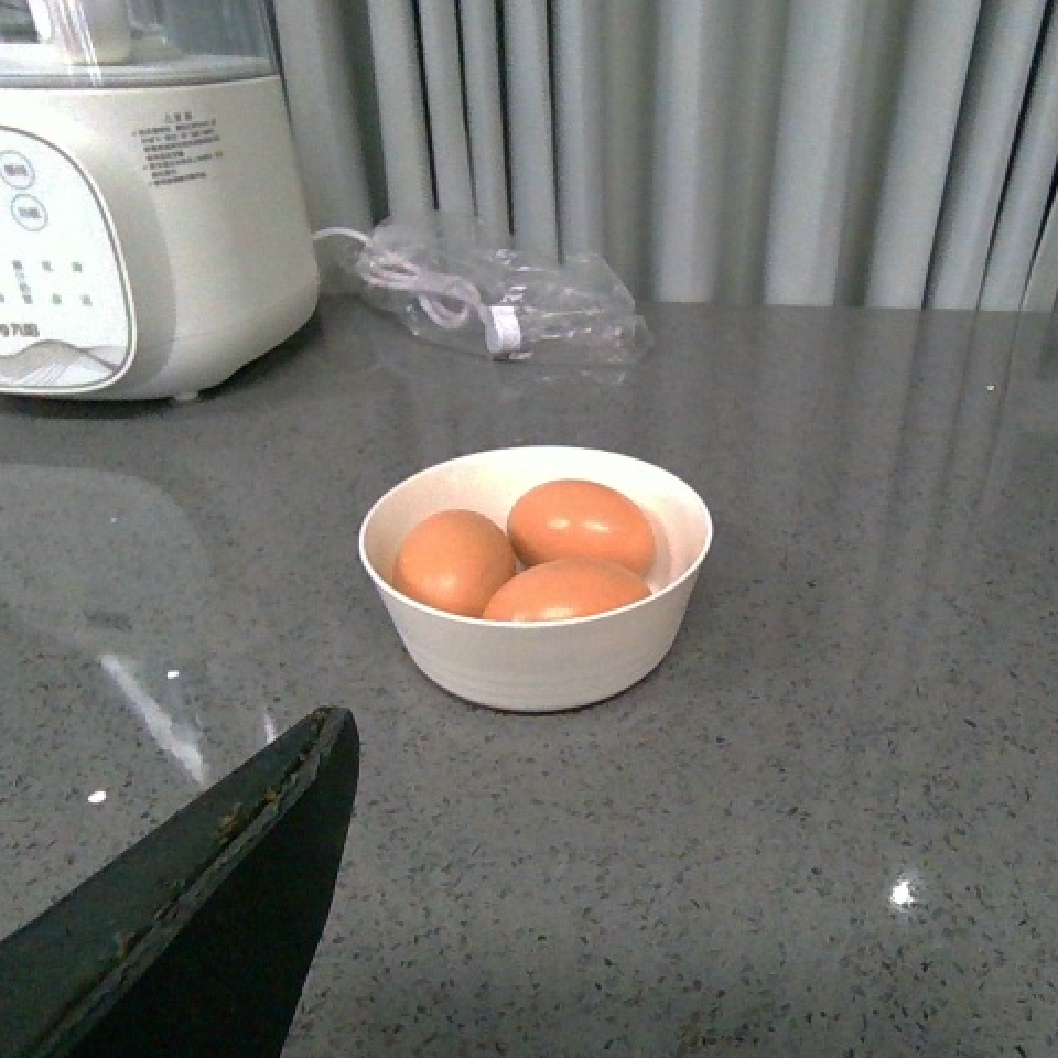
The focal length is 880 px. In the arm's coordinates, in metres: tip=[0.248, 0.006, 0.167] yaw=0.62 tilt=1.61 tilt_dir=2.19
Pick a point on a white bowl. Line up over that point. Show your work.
White bowl: pixel (545, 666)
Going straight down, the gripper lands: below the image
Gap right in the image ~ -0.035 m
Gap up in the image ~ 0.134 m
Image right, in the arm's axes = (cos(yaw), sin(yaw)) = (cos(0.62), sin(0.62)) = (0.814, 0.581)
Image up, in the arm's axes = (-sin(yaw), cos(yaw)) = (-0.581, 0.814)
Move = gap right * image right + gap up * image up = -0.035 * (0.814, 0.581) + 0.134 * (-0.581, 0.814) = (-0.106, 0.089) m
New position = tip + move = (0.248, 0.006) + (-0.106, 0.089) = (0.142, 0.095) m
Distance to move = sqrt((-0.106)**2 + 0.089**2) = 0.138 m
Lined up already (within 0.02 m)? 0.138 >= 0.02, so no
